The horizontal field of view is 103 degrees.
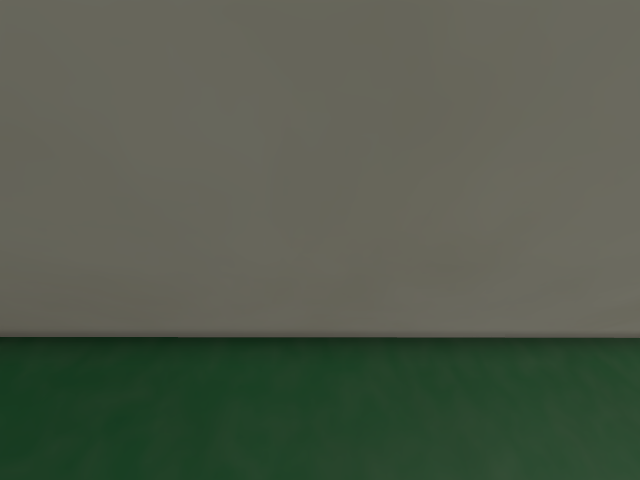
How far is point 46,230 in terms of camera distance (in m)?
0.225

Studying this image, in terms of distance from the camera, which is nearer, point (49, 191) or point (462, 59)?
point (462, 59)

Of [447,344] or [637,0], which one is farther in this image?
[447,344]

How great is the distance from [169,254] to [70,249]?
8.9cm

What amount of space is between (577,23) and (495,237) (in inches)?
6.92

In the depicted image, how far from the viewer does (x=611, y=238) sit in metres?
0.273

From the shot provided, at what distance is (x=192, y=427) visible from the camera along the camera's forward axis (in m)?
0.336

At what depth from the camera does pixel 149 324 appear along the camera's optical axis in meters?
0.371

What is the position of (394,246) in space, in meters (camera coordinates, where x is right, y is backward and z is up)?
(0.078, -0.265, -0.007)

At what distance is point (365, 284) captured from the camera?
31.8 cm

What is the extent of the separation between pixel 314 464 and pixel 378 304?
0.220 m

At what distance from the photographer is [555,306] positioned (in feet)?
1.288

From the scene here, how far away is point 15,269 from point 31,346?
0.660ft

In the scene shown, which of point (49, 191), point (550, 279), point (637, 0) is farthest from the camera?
point (550, 279)

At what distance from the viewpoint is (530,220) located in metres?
0.246

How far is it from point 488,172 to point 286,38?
174 millimetres

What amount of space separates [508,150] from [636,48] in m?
0.073

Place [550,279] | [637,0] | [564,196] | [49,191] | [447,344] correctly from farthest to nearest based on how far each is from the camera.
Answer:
[447,344] → [550,279] → [564,196] → [49,191] → [637,0]

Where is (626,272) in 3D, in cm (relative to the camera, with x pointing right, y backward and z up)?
(39.4, -32.7, -4.2)

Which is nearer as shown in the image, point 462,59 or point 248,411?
point 462,59

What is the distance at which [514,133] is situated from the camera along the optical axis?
0.587 ft

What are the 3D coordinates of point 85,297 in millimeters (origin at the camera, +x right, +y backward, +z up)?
(-285, -309, -70)

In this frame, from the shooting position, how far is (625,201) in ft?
0.765
